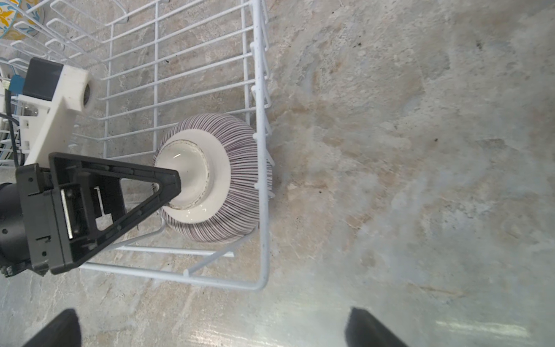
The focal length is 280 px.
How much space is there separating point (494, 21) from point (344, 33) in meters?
0.098

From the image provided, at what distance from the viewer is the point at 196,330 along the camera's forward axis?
0.278 meters

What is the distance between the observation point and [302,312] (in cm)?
25.3

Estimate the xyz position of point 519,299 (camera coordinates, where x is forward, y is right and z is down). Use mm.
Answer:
(218, 144, 72)

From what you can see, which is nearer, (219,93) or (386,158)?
(386,158)

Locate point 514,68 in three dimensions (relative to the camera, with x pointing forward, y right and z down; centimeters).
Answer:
(23.2, 15.4, -6.7)

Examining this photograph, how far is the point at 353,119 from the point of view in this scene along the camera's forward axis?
257mm

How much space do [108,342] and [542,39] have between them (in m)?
0.466

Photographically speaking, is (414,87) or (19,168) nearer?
(19,168)

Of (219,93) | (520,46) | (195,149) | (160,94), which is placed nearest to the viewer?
(195,149)

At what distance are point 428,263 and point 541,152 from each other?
95mm

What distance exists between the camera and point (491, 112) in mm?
233

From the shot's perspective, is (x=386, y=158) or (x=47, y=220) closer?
(x=47, y=220)

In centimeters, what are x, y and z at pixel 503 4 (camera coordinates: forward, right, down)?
(23.7, 15.2, -11.2)

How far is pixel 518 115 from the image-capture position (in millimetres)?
228

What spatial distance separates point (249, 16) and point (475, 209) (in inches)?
9.87

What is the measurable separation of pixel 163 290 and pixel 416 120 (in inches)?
11.03

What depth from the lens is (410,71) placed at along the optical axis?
24.9 cm

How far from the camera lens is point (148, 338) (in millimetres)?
294

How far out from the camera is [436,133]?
0.240m

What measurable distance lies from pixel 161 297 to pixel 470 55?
1.108ft

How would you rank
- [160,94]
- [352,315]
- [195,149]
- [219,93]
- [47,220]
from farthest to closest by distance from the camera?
[160,94], [219,93], [195,149], [47,220], [352,315]

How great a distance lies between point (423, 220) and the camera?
23.7 centimetres
